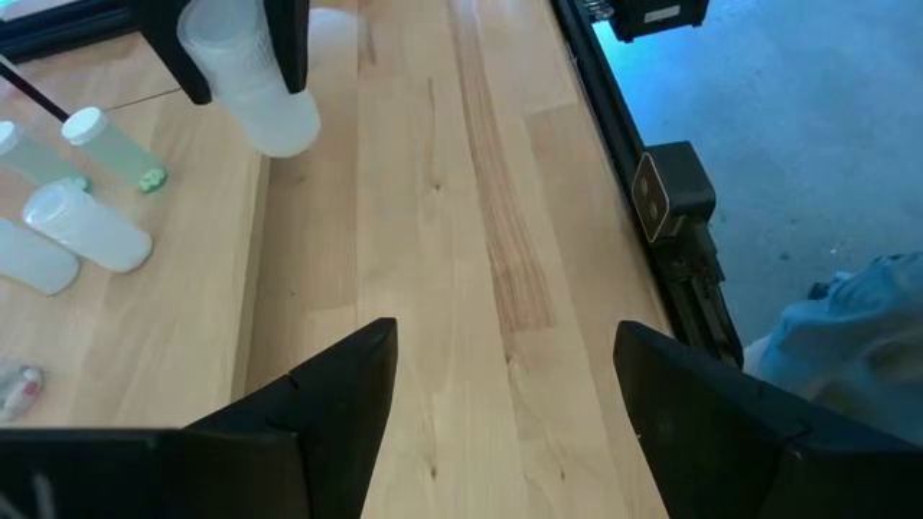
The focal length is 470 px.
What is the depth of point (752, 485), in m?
0.063
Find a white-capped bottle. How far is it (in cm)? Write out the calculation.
Pixel: (26, 157)
Opposite edges: (26, 178), (49, 148)
Size in the image = sqrt((49 - 26)^2 + (178 - 148)^2) = 38 px
True size: about 2.7 cm
Depth = focal length * true size / size in the image = 470 * 2.7 / 38 = 33.4 cm
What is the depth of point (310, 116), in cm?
19.3
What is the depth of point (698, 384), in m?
0.074
